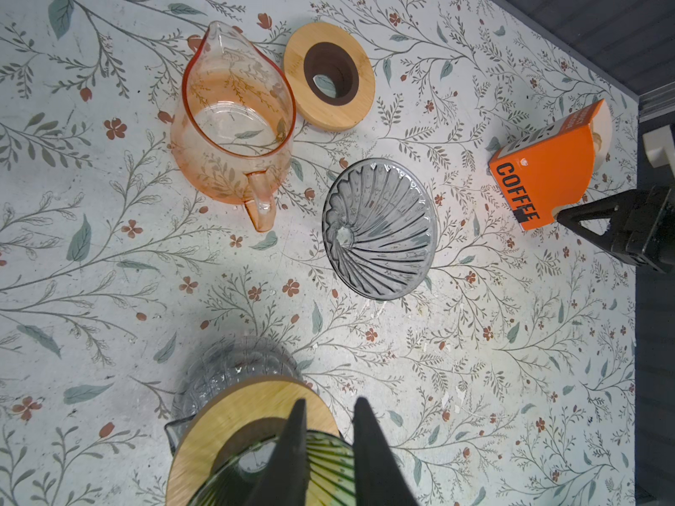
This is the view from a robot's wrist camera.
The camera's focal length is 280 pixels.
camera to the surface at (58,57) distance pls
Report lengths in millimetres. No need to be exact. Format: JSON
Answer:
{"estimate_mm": 220}
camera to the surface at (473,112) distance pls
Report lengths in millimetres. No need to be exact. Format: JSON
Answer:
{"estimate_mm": 402}
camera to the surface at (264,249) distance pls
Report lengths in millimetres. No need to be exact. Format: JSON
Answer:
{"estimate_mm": 278}
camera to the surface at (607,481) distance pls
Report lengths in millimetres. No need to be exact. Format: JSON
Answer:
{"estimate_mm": 476}
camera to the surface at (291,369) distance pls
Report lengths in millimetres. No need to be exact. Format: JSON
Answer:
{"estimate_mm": 245}
